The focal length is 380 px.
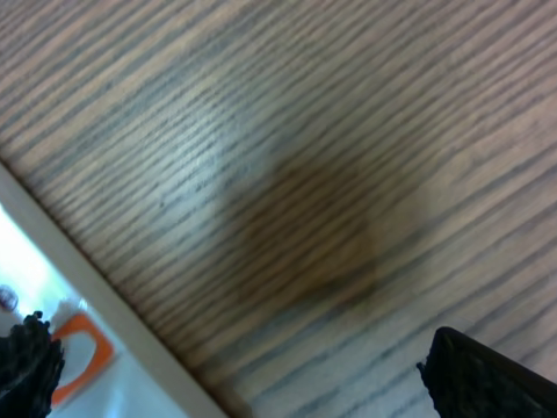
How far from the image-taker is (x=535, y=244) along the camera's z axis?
12.5 centimetres

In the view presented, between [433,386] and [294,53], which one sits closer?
[433,386]

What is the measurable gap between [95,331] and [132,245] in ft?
0.097

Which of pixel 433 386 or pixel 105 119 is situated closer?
pixel 433 386

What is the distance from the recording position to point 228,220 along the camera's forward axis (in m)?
0.122

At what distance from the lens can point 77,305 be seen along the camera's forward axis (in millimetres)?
103

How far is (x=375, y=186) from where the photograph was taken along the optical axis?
0.123 m

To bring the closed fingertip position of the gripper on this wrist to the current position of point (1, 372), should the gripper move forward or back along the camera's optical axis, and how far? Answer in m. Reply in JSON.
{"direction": "back", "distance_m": 0.027}

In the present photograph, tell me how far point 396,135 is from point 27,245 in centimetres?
11.6

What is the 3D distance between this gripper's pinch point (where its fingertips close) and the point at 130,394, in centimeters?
3.9

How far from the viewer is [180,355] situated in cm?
12.4

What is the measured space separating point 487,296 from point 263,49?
0.107m

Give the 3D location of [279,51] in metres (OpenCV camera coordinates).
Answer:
(0.000, -0.050, 0.120)

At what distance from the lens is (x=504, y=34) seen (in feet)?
0.397

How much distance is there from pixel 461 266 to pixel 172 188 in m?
0.096

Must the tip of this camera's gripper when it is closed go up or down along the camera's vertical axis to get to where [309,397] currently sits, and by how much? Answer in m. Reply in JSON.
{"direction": "down", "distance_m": 0.028}

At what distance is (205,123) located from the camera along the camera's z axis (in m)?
0.121

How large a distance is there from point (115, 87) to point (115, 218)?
1.70 inches

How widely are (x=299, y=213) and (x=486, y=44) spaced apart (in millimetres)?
78

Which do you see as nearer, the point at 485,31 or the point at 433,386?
the point at 433,386

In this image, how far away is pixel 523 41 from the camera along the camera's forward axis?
4.78 inches

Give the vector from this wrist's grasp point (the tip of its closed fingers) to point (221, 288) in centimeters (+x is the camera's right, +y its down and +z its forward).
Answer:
(-1.1, -0.8, 2.9)

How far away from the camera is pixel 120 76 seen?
119 mm

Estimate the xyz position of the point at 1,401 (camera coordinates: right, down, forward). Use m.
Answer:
(-0.053, 0.037, 0.068)

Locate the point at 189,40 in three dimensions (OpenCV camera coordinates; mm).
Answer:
(-29, -54, 119)
